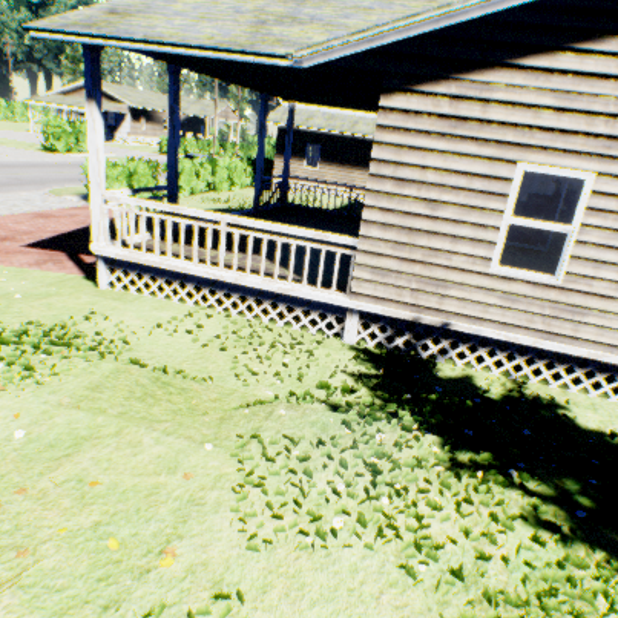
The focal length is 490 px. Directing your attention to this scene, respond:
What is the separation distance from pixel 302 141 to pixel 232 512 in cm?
3175

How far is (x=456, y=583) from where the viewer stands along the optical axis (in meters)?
3.11

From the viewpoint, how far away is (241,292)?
8923mm

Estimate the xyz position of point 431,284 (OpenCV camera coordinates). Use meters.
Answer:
(1.97, -0.37, 7.77)

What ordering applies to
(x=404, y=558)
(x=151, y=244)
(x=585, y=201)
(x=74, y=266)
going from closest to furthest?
(x=404, y=558), (x=585, y=201), (x=151, y=244), (x=74, y=266)

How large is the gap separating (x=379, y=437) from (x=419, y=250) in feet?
12.9

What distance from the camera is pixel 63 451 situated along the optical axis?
4186 millimetres

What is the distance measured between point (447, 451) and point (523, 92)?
5.04 meters

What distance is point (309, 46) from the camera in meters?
6.81

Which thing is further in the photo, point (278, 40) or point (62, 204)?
point (62, 204)

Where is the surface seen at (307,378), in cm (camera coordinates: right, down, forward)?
(-1, 102, 708)

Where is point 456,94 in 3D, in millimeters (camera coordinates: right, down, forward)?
(2069, -2968, 6965)

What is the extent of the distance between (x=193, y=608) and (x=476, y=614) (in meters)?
1.69

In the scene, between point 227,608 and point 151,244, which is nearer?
point 227,608

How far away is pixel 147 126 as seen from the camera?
6526 centimetres

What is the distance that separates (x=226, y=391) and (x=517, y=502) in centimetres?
381

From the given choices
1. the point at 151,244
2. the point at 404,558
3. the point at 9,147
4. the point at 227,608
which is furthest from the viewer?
the point at 9,147

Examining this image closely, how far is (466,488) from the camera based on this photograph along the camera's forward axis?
396cm

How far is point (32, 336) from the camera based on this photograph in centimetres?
632

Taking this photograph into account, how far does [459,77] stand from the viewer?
690 cm

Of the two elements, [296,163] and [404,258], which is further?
[296,163]

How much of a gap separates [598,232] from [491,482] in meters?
4.50

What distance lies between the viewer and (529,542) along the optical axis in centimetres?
353
